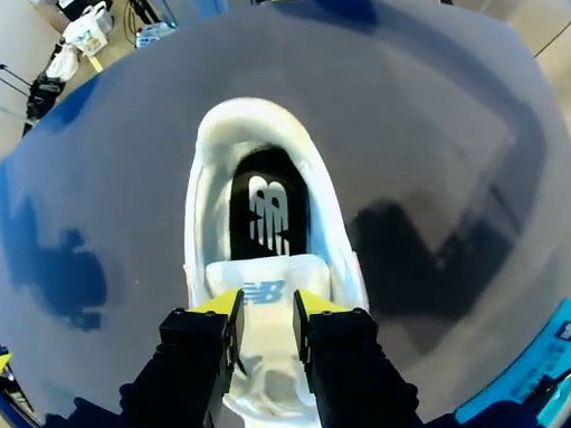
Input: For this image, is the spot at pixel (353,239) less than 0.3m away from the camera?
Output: Yes
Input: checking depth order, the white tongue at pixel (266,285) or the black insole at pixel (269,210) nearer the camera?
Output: The white tongue
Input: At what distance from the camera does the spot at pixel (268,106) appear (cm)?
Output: Approx. 9.5cm
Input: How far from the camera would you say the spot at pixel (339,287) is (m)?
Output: Approx. 0.114m
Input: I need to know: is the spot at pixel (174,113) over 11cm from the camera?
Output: Yes
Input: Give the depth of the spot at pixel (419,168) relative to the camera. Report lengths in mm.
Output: Approx. 210mm
